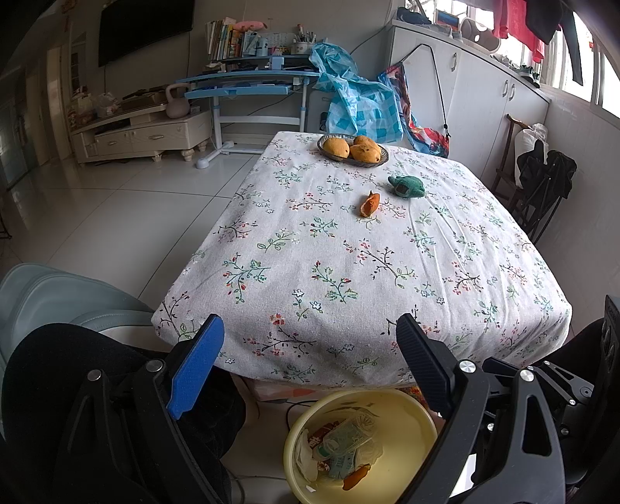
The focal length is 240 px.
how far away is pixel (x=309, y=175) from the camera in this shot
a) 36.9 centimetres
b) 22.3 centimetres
a) 36.9 centimetres
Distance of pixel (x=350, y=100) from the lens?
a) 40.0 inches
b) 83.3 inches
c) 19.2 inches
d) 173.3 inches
a) 40.0 inches
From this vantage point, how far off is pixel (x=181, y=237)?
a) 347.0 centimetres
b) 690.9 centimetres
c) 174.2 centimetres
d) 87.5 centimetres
d) 87.5 centimetres
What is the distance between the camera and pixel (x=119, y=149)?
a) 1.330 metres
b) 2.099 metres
a) 1.330 metres
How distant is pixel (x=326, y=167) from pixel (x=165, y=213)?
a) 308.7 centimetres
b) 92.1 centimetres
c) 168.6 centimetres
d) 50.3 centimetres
b) 92.1 centimetres
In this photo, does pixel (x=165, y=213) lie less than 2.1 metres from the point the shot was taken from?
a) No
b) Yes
b) Yes
